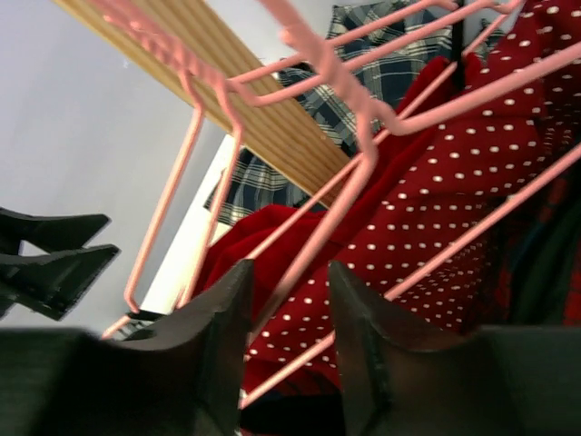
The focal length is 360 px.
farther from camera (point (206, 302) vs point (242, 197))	Point (242, 197)
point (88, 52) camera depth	693 mm
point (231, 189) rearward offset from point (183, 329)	610 mm
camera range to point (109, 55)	723 mm
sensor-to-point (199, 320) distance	84 mm
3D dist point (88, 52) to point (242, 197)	427 mm
